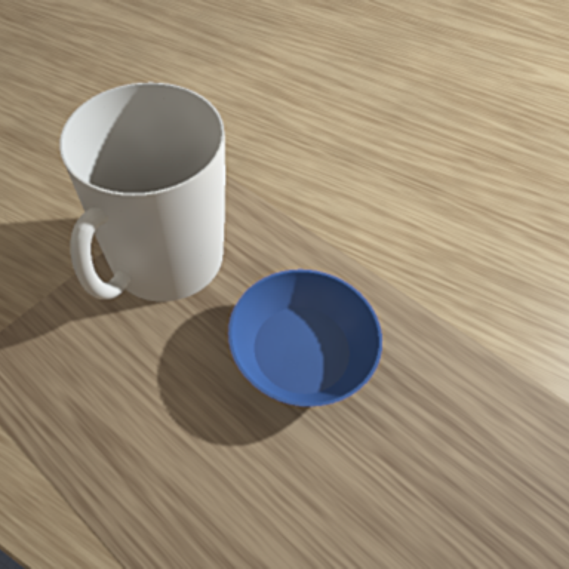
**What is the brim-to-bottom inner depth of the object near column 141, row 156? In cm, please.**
10 cm

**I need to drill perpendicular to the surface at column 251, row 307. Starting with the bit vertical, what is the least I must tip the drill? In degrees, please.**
59°

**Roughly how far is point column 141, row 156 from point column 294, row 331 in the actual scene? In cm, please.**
15 cm

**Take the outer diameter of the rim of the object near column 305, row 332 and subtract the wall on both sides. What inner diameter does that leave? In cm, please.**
9 cm

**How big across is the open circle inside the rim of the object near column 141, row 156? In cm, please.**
8 cm

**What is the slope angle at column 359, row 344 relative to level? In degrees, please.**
53°

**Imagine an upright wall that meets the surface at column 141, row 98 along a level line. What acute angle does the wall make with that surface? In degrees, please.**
1°

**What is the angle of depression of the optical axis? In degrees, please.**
57°

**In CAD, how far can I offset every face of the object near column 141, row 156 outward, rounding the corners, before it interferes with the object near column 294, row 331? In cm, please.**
3 cm

